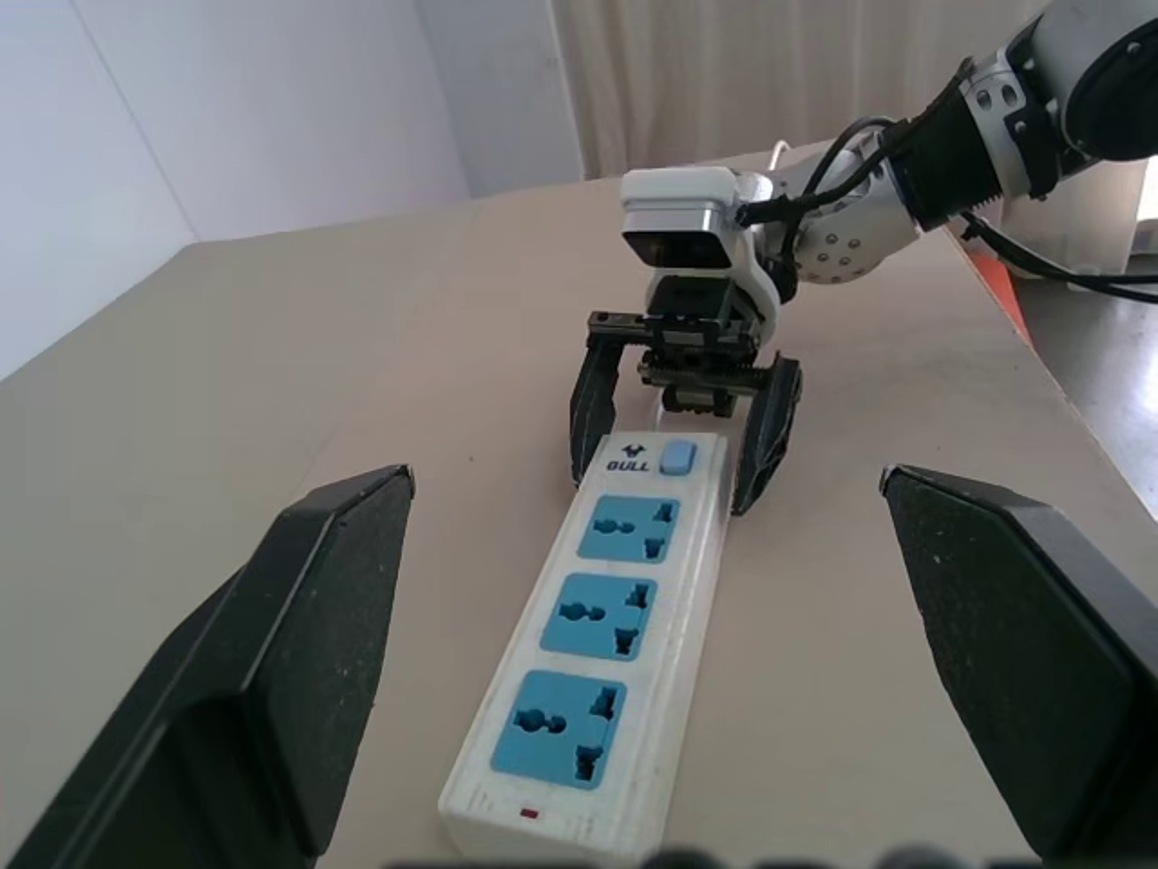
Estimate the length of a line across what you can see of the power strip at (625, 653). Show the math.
Actual span ≈ 6.1 cm
Endpoints: (517, 630), (695, 669)
Span in the image = √((695 - 517)² + (669 - 630)²) = 182 px
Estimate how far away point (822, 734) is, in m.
0.222
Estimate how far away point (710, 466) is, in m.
0.291
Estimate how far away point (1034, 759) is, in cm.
7.0
